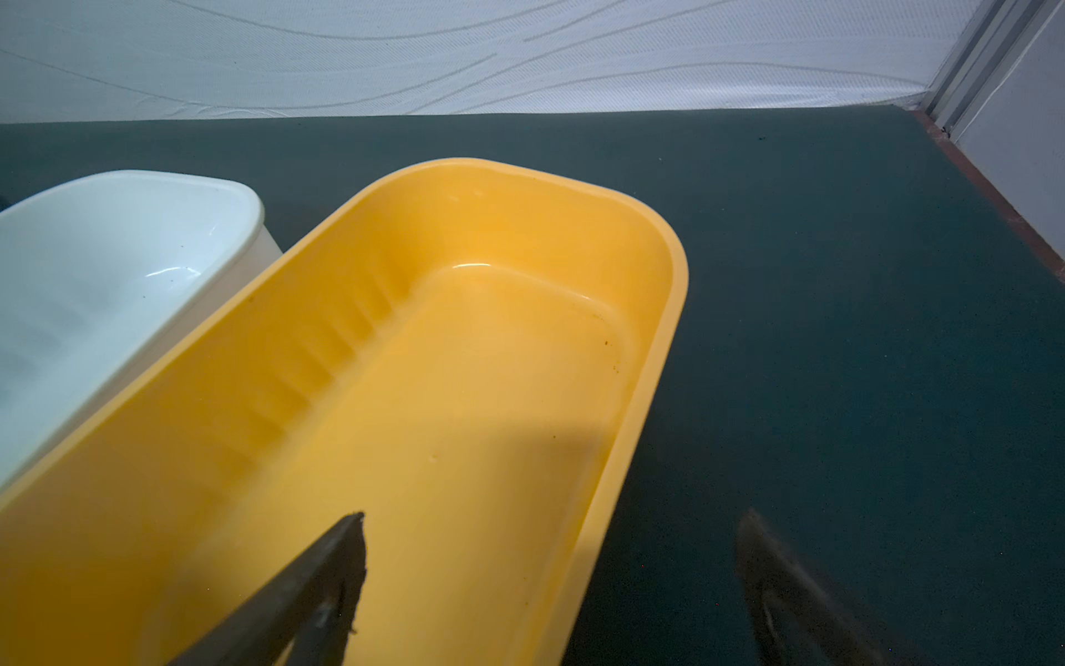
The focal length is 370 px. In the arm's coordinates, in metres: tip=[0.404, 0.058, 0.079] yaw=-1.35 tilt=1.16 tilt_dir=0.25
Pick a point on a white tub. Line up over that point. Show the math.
White tub: at (127, 251)
Going straight down, the gripper lands at: (558, 573)
Error right in the picture ~ -0.274 m
Error up in the picture ~ 0.169 m
Picture right, in the arm's axes = (cos(yaw), sin(yaw)) = (cos(-1.35), sin(-1.35)) = (0.219, -0.976)
Picture up, in the arm's axes = (-sin(yaw), cos(yaw)) = (0.976, 0.219)
Move = error right * picture right + error up * picture up = -0.274 * (0.219, -0.976) + 0.169 * (0.976, 0.219) = (0.105, 0.304) m
Target = tip + move = (0.404, 0.058) + (0.105, 0.304) = (0.509, 0.362) m
Distance to move = sqrt(0.105**2 + 0.304**2) = 0.322 m
Lined up to begin with (within 0.02 m)? 0.322 >= 0.02, so no
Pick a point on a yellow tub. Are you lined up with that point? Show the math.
Yellow tub: at (423, 380)
Going straight down, the gripper lands at: (558, 573)
Error right in the picture ~ -0.068 m
Error up in the picture ~ 0.082 m
Picture right, in the arm's axes = (cos(yaw), sin(yaw)) = (cos(-1.35), sin(-1.35)) = (0.219, -0.976)
Picture up, in the arm's axes = (-sin(yaw), cos(yaw)) = (0.976, 0.219)
Move = error right * picture right + error up * picture up = -0.068 * (0.219, -0.976) + 0.082 * (0.976, 0.219) = (0.065, 0.084) m
Target = tip + move = (0.404, 0.058) + (0.065, 0.084) = (0.469, 0.142) m
Distance to move = sqrt(0.065**2 + 0.084**2) = 0.106 m
Lined up (within 0.02 m)? 0.106 >= 0.02, so no
